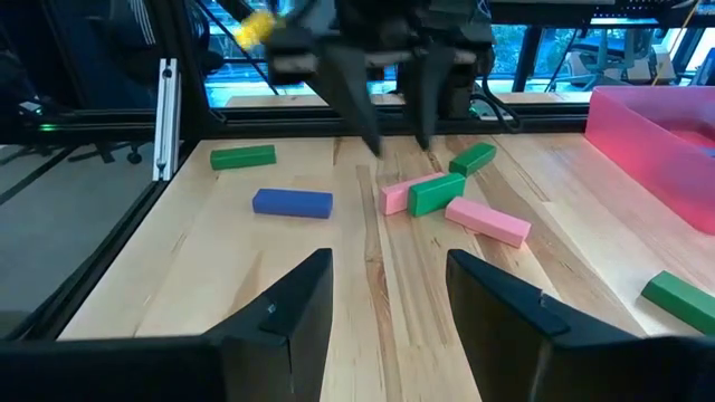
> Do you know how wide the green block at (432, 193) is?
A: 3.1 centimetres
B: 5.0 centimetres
A
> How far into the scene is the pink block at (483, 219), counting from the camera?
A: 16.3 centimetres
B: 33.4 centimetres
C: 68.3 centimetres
B
